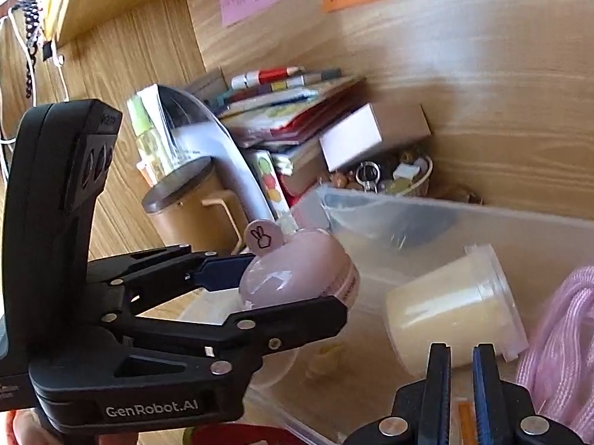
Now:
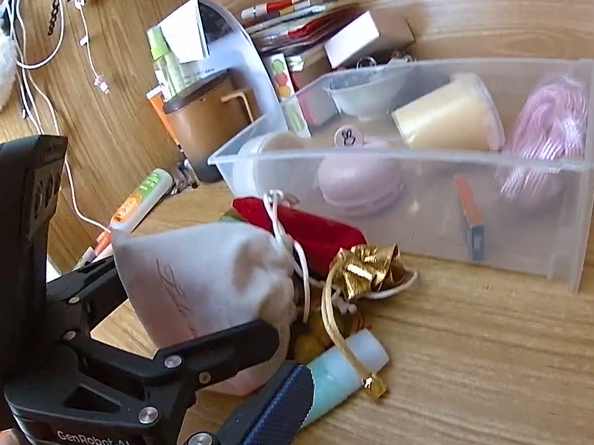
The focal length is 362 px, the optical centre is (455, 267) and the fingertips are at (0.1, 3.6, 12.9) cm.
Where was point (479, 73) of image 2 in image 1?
[498, 245]
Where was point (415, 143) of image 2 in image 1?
[409, 342]
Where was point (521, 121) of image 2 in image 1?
[551, 309]
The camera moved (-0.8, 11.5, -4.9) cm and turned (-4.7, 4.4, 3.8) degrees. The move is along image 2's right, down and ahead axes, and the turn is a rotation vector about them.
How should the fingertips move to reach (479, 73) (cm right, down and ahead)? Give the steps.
Match in image 1: (498, 245)
Lens distortion: too large to triangulate
Depth by eye ≈ 26.1 cm
Right of the camera ≈ 1.9 cm
Down from the camera ≈ -15.6 cm
From the fingertips = (right, down, depth) - fingertips = (1.9, -15.6, 26.1) - (0.1, 3.6, 12.9) = (1.8, -19.2, 13.2) cm
Is that point where the fingertips would close? no
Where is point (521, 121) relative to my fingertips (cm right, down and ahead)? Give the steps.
Match in image 1: (551, 309)
Lens distortion: too large to triangulate
Depth by eye ≈ 26.1 cm
Right of the camera ≈ 5.1 cm
Down from the camera ≈ -11.3 cm
From the fingertips = (right, down, depth) - fingertips = (5.1, -11.3, 26.1) - (0.1, 3.6, 12.9) = (5.0, -14.9, 13.2) cm
Is that point where the fingertips would close? no
